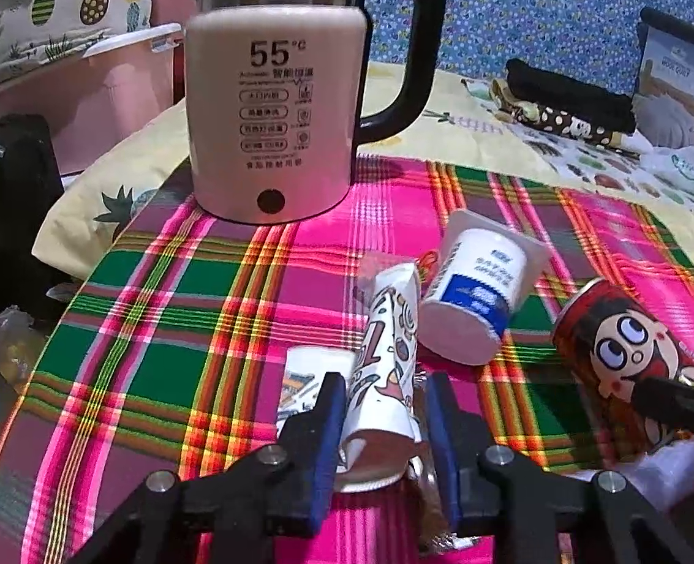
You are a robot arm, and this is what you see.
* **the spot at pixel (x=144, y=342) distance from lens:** 7.3 inches
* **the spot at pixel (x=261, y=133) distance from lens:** 9.2 inches
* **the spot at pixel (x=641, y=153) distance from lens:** 33.3 inches
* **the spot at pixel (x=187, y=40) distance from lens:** 8.1 inches
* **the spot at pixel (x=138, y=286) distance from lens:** 8.6 inches
